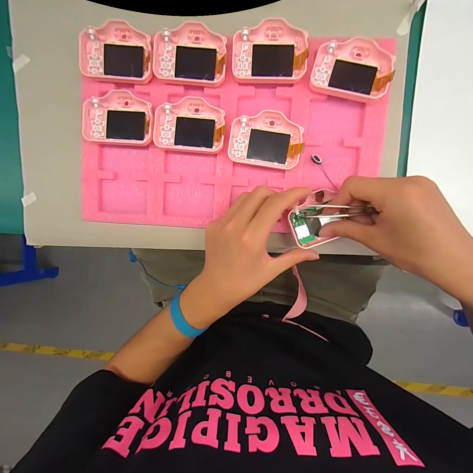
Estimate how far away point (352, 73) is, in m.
0.245
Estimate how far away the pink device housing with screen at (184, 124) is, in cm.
27.3
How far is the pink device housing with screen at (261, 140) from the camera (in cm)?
26.9
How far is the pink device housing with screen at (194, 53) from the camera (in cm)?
26.3
